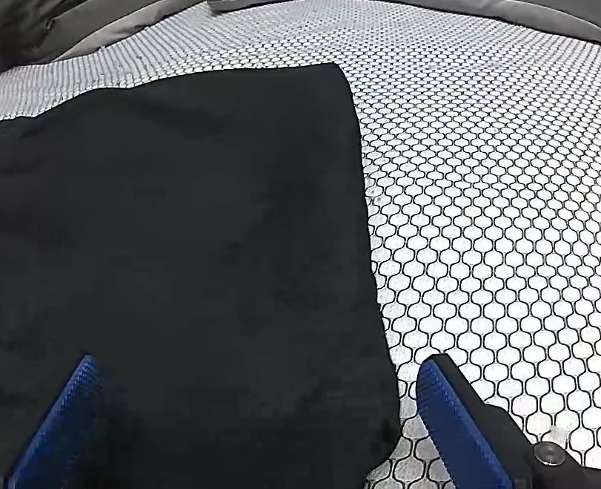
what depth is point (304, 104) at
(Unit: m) 0.252 meters.
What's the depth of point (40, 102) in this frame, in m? 0.457 meters.
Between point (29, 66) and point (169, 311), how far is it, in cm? 64.3 centimeters.
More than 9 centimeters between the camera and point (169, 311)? Yes.
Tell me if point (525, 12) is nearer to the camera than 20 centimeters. No.
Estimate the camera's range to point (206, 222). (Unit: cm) 19.3 centimeters.
